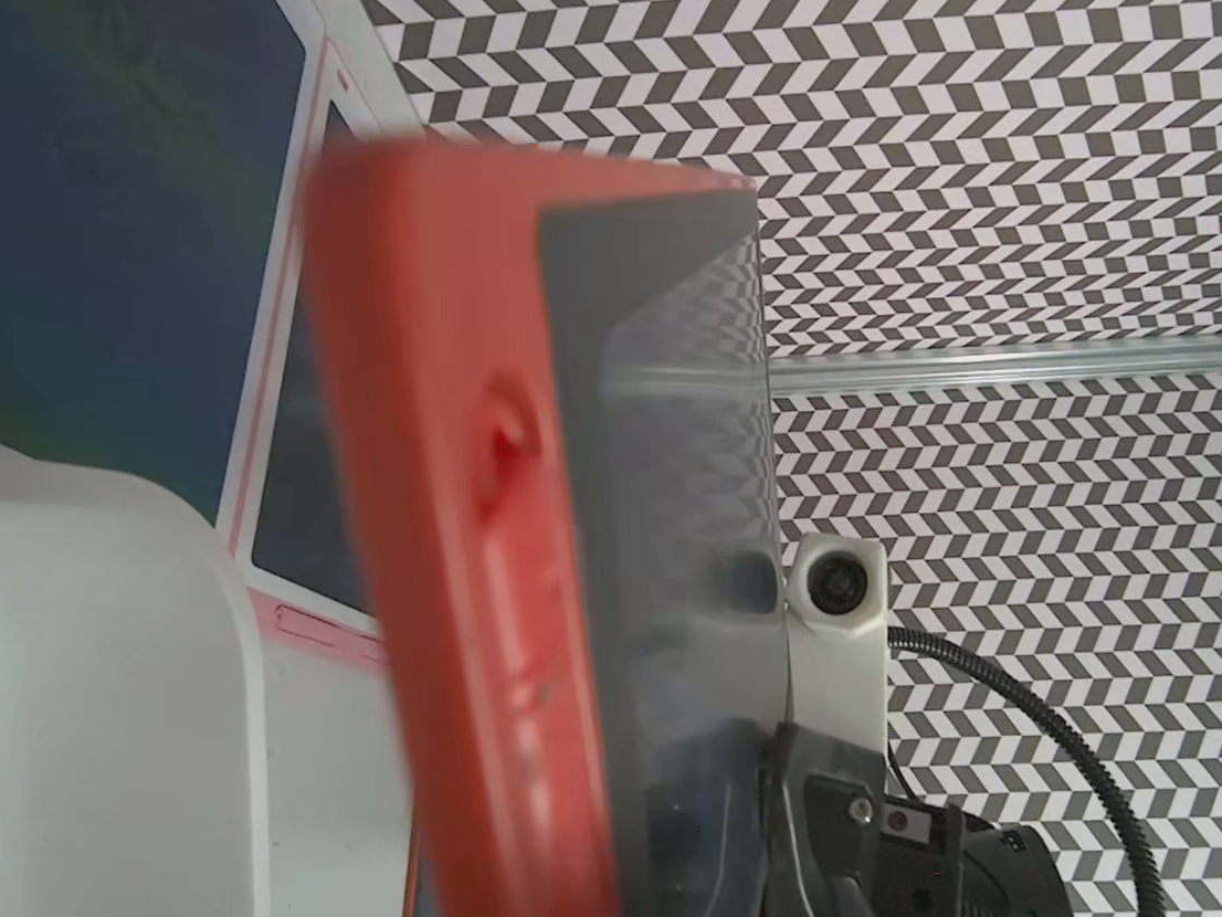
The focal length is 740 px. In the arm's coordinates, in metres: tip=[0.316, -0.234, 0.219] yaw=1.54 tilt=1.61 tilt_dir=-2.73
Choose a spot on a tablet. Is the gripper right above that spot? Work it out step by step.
Tablet: at (472, 567)
Going straight down, the gripper lands: left of the picture
Gap right in the picture ≈ -0.046 m (measured parallel to the ground, though from here the point appears right of the landing spot)
Gap up in the picture ≈ -0.044 m
Picture right, in the arm's axes = (cos(yaw), sin(yaw)) = (cos(1.54), sin(1.54)) = (0.031, 1.000)
Picture up, in the arm's axes = (-sin(yaw), cos(yaw)) = (-1.000, 0.031)
Move = gap right × picture right + gap up × picture up = -0.046 × (0.031, 1.000) + (-0.044) × (-1.000, 0.031) = (0.043, -0.047) m
Target = tip + move = (0.316, -0.234) + (0.043, -0.047) = (0.359, -0.281) m
Distance to move = √(0.043² + (-0.047)²) = 0.064 m
Lined up (within 0.02 m)? 0.064 ≥ 0.02, so no
